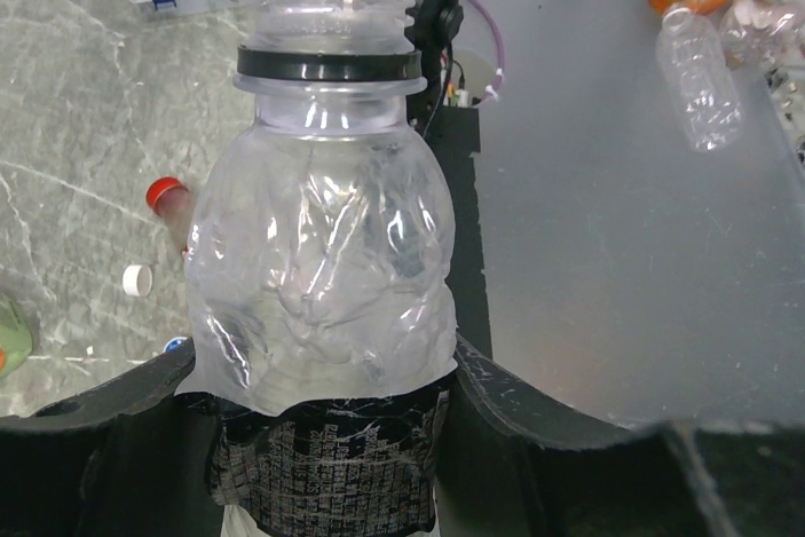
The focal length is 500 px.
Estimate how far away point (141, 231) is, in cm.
51.0
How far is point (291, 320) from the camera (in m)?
0.080
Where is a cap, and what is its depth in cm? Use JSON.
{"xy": [139, 276], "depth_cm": 47.1}
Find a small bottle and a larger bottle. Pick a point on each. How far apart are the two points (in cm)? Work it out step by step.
Small bottle: at (168, 194), depth: about 49.3 cm
Larger bottle: at (321, 242), depth: about 7.8 cm
Difference in the image plane: about 19.5 cm
Depth difference = 49.3 - 7.8 = 41.5 cm
Straight-line distance = sqrt(difference in the image plane^2 + depth difference^2) = sqrt(19.5^2 + 41.5^2) = 45.9 cm
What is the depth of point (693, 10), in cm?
62.5
